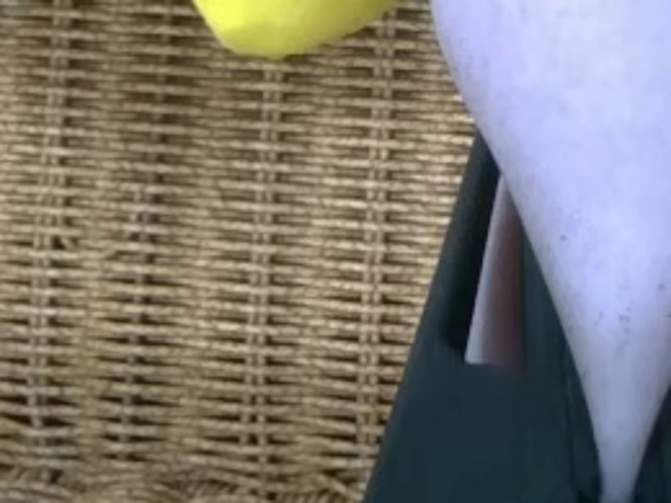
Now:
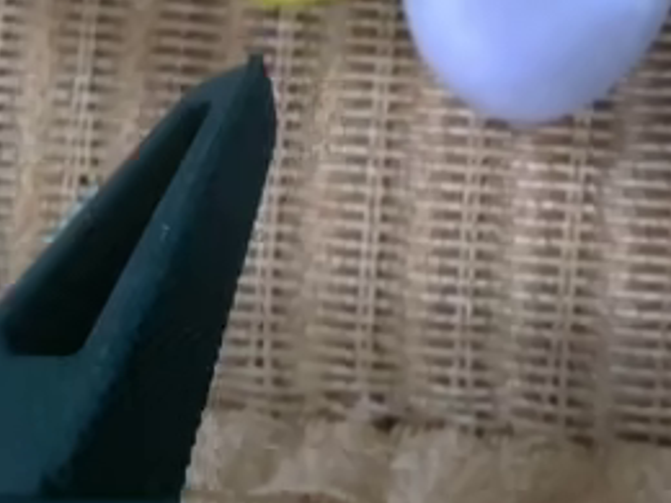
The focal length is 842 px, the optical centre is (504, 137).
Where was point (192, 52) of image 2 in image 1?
[171, 99]
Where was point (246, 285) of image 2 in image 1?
[235, 354]
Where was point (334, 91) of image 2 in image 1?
[327, 138]
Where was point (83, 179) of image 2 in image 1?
[56, 241]
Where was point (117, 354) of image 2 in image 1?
on the gripper
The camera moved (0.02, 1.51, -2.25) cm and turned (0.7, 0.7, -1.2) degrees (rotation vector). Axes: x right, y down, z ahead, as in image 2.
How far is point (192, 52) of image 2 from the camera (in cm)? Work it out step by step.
In image 1: (171, 99)
Lens distortion: small
With the camera's turn undone = (171, 99) rotated by (-0.7, -0.7, 1.2) degrees = (160, 102)
Disparity in y = 102 - 52 = 50 px
Pixels from centre = 102 - 137 = -35 px
Depth = (focal length × move down - pixels from centre × move ahead) / disparity = (842 × 1.51 - (-35) × (-2.25)) / 50 = (1271.42 - 78.75) / 50 = 1192.67 / 50 = 23.9 cm
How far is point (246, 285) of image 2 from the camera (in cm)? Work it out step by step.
In image 1: (235, 354)
Lens distortion: small
With the camera's turn undone = (235, 354) rotated by (-0.7, -0.7, 1.2) degrees = (218, 360)
Disparity in y = 360 - 285 = 75 px
Pixels from centre = 360 - 137 = 223 px
Depth = (focal length × move down - pixels from centre × move ahead) / disparity = (842 × 1.51 - 223 × (-2.25)) / 75 = (1271.42 - (-501.75)) / 75 = 1773.17 / 75 = 23.6 cm
